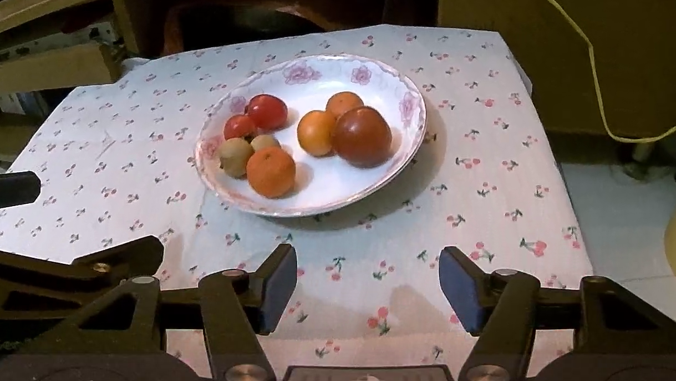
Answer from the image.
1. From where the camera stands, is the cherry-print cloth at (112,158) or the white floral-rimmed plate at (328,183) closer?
the white floral-rimmed plate
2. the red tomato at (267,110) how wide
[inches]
~1.1 in
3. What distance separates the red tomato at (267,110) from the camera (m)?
~0.324 m
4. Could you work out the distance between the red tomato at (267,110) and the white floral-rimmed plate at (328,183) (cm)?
~8.4 cm
